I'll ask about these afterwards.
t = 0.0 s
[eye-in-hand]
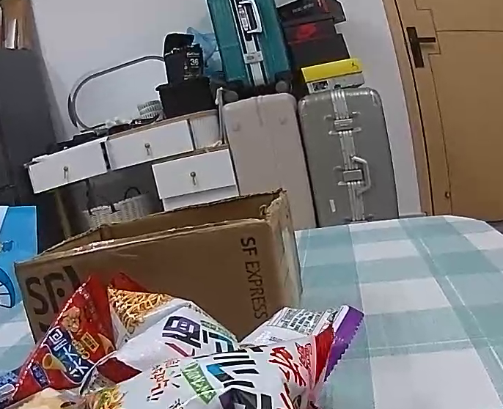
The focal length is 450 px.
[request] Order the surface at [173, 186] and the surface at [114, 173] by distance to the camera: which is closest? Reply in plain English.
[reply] I'd say the surface at [173, 186].
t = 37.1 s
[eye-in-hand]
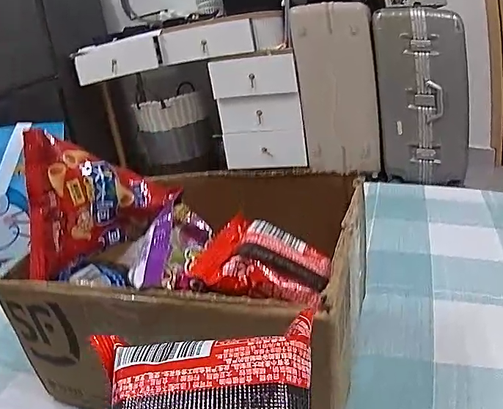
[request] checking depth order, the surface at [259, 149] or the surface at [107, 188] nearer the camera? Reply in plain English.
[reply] The surface at [107, 188] sits closer.
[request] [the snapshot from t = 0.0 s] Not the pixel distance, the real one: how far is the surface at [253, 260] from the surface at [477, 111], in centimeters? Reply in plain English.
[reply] Somewhere around 247 cm.
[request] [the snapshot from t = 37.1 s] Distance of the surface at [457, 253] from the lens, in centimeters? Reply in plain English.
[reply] It's about 43 cm away.
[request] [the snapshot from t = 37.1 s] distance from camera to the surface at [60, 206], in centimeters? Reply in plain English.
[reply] Depth: 25 cm.
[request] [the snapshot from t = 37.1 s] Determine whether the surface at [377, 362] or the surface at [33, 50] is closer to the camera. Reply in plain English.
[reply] I'd say the surface at [377, 362].
